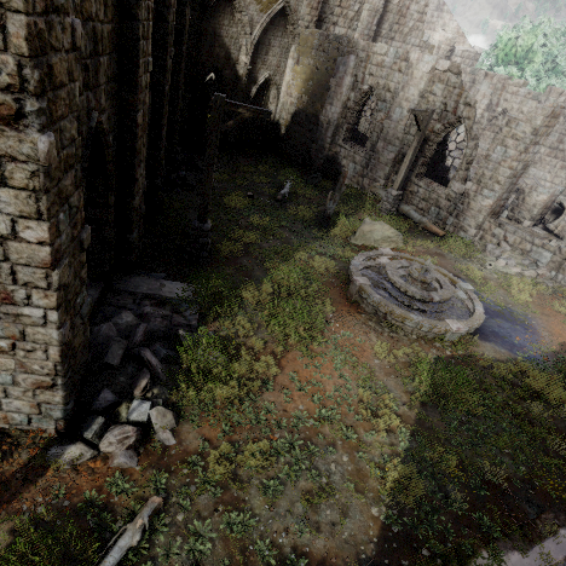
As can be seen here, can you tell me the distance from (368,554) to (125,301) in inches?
282

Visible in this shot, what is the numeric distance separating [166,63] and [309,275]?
304 inches

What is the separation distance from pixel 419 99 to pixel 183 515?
1953 centimetres

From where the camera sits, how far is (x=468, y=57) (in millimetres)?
35147

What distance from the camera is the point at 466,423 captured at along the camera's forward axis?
867 centimetres

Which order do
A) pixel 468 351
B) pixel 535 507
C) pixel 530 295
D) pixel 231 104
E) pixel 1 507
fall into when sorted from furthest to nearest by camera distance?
1. pixel 530 295
2. pixel 468 351
3. pixel 231 104
4. pixel 535 507
5. pixel 1 507

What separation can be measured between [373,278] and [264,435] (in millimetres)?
6785

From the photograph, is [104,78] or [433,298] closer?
[104,78]

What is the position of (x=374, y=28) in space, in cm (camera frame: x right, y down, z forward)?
(594, -1700, 2719)

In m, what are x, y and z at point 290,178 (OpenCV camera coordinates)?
(0.30, -5.38, 20.36)

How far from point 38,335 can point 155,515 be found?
3188mm

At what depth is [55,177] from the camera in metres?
4.28

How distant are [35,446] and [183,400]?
2.59m

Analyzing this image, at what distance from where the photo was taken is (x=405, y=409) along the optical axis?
8.66m

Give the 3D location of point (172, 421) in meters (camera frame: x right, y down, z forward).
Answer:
(-2.04, 2.54, 6.84)

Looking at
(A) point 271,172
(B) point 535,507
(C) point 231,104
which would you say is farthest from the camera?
(A) point 271,172

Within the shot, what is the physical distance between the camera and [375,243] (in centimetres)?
1566

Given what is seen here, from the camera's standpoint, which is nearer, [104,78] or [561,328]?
[104,78]

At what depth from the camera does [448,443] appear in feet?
26.9

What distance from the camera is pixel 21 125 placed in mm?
3687

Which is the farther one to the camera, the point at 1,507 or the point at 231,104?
the point at 231,104

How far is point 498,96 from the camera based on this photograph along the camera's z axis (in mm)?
30010

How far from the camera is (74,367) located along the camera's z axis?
6057 mm
